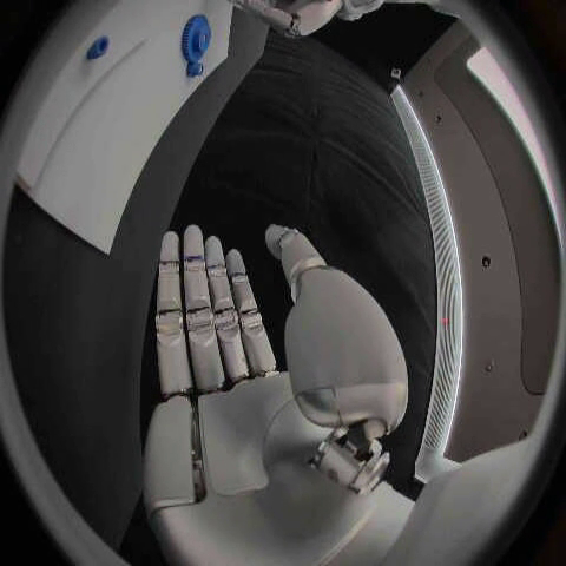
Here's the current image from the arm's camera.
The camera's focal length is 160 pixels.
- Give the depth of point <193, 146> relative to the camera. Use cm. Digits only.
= 26.6
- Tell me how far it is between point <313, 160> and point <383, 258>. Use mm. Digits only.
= 609
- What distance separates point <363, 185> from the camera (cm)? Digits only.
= 85.5
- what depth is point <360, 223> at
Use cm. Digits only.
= 78.5
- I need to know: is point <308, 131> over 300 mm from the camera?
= yes
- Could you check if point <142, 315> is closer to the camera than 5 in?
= no
